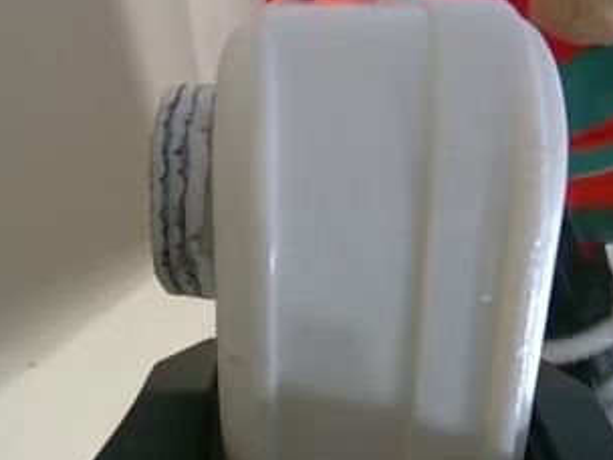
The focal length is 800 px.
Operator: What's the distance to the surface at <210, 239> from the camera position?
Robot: 0.071 metres
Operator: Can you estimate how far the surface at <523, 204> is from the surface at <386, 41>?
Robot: 0.017 metres
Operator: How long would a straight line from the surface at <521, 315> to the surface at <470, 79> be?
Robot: 0.019 metres
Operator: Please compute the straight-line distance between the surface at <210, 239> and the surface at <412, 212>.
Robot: 0.019 metres
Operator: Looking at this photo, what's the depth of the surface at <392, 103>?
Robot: 0.063 metres
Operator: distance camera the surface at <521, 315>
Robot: 0.062 metres
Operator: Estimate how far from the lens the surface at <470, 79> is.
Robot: 0.064 metres
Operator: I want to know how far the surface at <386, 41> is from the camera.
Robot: 0.065 metres
